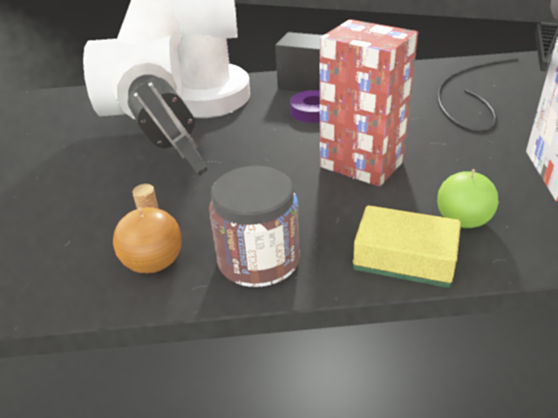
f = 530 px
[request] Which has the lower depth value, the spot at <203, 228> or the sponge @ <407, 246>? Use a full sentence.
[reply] Looking at the spot at <203, 228> and the sponge @ <407, 246>, what sits nearer the lens is the sponge @ <407, 246>.
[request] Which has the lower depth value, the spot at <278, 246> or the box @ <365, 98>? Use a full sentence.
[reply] Looking at the spot at <278, 246> and the box @ <365, 98>, what sits nearer the lens is the spot at <278, 246>.
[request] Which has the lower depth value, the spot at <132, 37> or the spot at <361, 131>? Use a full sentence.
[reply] Looking at the spot at <132, 37> and the spot at <361, 131>, what sits nearer the lens is the spot at <361, 131>.
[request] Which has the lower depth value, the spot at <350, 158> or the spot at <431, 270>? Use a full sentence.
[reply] Looking at the spot at <350, 158> and the spot at <431, 270>, what sits nearer the lens is the spot at <431, 270>.
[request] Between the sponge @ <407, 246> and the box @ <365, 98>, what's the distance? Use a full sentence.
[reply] Measured in 3D, the distance from the sponge @ <407, 246> to the box @ <365, 98> is 7.2 inches.
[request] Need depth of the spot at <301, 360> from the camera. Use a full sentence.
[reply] The distance from the camera to the spot at <301, 360> comes out to 53.2 inches.
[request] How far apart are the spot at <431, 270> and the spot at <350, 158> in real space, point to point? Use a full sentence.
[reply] The direct distance between the spot at <431, 270> and the spot at <350, 158> works out to 7.8 inches.
